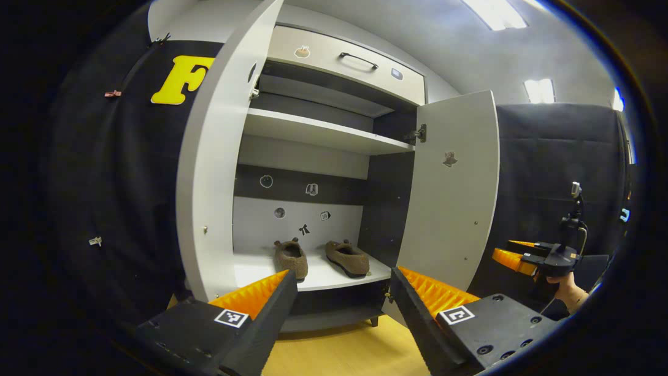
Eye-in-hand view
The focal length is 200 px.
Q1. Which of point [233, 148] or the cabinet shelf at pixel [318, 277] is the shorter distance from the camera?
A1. Point [233, 148]

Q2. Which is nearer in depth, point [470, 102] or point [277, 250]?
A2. Point [470, 102]

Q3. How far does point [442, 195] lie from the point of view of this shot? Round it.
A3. 45 cm

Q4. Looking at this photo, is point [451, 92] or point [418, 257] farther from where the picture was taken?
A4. Point [451, 92]

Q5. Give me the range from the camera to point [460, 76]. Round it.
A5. 198 cm

